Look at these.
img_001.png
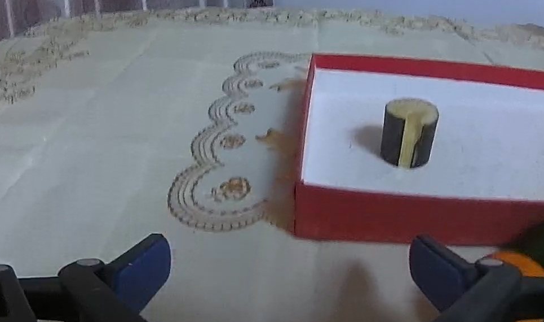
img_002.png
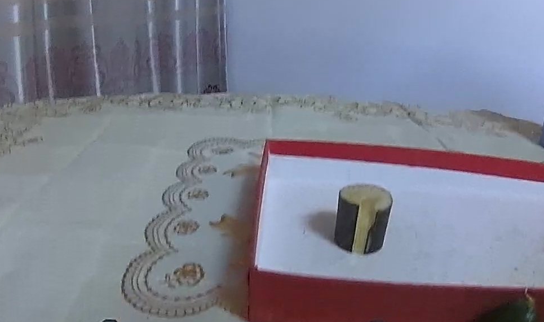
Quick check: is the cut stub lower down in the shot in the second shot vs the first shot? Yes
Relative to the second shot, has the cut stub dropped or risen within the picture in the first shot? Risen
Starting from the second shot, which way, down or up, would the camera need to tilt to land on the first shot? Down
